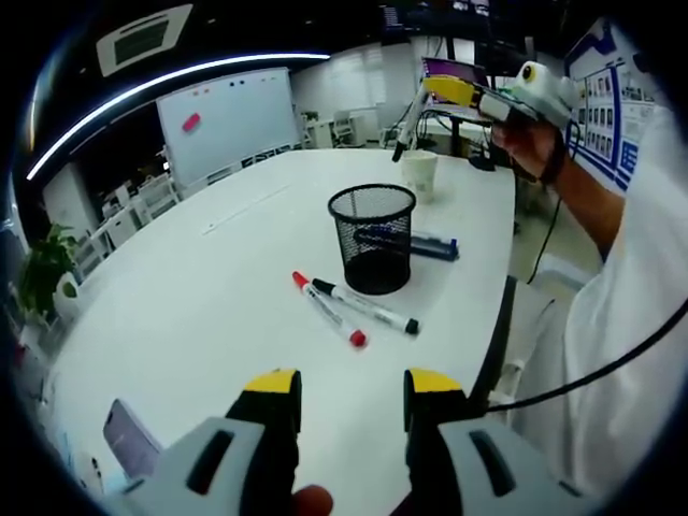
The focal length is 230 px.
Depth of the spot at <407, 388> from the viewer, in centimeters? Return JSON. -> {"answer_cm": 9.1}
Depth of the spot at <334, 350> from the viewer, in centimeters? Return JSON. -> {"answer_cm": 20.4}
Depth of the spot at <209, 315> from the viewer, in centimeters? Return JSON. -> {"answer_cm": 25.7}
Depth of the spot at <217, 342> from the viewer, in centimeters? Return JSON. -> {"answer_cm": 22.1}
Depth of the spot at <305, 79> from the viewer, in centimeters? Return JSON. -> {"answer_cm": 452.5}
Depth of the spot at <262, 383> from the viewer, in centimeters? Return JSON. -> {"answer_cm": 8.9}
